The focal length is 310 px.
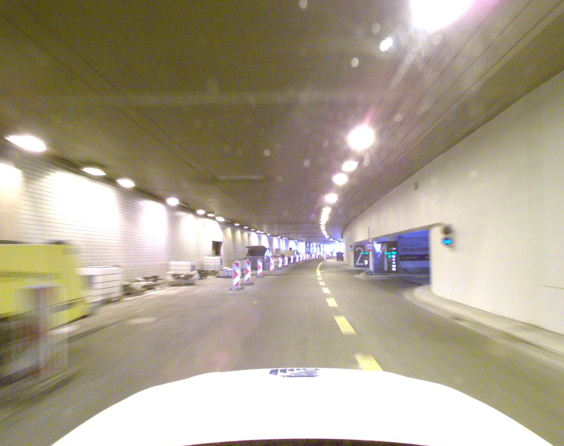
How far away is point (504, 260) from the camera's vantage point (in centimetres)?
643

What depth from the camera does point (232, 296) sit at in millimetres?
10848

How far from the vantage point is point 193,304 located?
9.27m

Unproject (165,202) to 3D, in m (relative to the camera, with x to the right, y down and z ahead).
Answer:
(-6.25, -1.02, 16.85)

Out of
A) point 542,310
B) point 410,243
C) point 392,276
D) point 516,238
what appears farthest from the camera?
point 410,243

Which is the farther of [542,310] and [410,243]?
[410,243]

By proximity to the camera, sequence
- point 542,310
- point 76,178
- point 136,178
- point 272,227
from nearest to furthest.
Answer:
point 542,310 < point 76,178 < point 136,178 < point 272,227

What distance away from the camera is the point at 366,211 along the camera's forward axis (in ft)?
70.6

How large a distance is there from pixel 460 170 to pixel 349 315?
16.0 feet

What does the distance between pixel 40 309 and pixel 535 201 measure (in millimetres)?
7850

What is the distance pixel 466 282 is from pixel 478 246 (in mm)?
1108

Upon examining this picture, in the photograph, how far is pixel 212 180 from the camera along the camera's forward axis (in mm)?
12727

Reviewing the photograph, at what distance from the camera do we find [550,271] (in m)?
5.22

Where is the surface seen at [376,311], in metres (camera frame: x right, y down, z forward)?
(2.47, 2.27, 7.80)

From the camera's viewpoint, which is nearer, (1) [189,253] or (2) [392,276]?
(2) [392,276]

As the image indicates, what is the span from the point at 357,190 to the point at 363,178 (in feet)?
7.28

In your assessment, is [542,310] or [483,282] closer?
[542,310]

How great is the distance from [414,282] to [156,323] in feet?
41.4

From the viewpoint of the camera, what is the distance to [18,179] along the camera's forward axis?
8.37 metres

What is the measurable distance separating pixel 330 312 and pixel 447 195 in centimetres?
487

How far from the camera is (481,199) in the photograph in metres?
7.31

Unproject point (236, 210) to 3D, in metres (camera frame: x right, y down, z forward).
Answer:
(-2.97, -0.80, 20.62)

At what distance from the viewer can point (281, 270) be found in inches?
1037
